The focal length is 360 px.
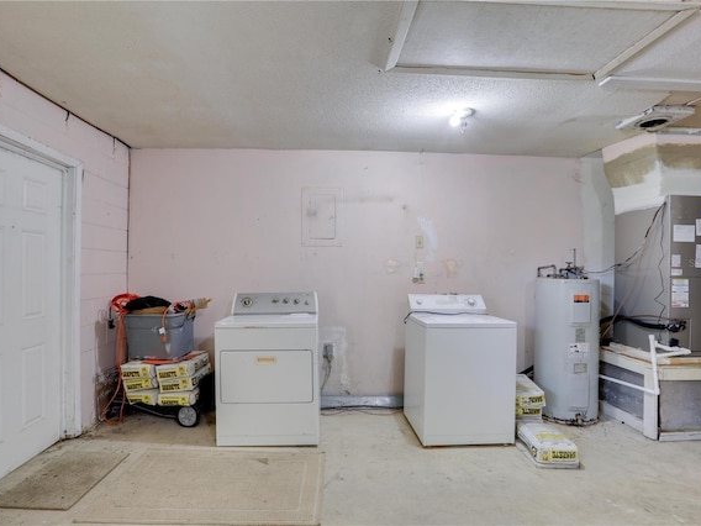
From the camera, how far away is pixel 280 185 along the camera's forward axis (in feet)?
10.7

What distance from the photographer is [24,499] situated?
1840 millimetres

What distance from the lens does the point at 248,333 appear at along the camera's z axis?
2.45 m

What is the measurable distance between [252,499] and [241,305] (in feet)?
4.77

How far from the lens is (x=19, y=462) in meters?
2.11

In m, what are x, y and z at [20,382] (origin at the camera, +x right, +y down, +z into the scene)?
(-2.04, 0.73, 2.13)

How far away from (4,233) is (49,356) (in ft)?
2.86

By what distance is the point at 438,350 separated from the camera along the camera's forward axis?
250 centimetres

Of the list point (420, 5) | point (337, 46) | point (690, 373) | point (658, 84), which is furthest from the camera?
point (690, 373)

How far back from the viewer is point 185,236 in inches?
126

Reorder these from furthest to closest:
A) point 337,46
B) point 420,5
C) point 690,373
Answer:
point 690,373 → point 337,46 → point 420,5

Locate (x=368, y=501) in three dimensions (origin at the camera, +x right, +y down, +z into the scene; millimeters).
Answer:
(94, 1289, 1926)

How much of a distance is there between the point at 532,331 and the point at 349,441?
6.66 feet

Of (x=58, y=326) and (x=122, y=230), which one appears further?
(x=122, y=230)

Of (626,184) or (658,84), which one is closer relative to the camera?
(658,84)

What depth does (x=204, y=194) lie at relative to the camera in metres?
3.21

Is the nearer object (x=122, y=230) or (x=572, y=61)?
(x=572, y=61)

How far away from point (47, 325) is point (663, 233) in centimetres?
456

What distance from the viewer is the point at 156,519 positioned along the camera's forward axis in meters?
1.74

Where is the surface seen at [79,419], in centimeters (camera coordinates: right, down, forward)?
(-198, 114, 253)

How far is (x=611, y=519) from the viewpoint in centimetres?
184

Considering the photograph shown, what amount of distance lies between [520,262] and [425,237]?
3.11 feet

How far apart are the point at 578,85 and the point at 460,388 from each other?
79.4 inches
